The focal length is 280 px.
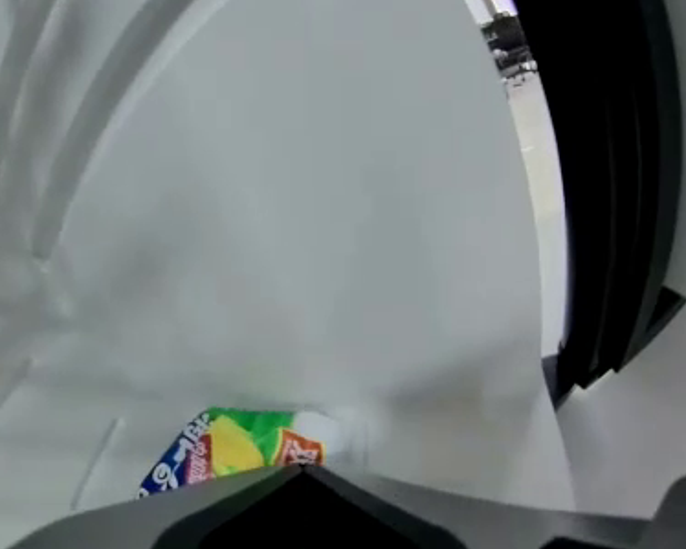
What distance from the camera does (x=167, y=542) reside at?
0.122 ft

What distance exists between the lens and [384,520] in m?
0.056

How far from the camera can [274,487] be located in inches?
2.84

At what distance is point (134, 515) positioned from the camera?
0.143ft

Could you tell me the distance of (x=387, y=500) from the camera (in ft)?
0.218

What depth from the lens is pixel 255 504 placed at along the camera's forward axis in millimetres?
61

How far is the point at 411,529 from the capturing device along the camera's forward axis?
0.052m

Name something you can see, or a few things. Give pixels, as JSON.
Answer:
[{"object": "bottle", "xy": [230, 450]}, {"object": "white fridge floor", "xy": [312, 270]}]
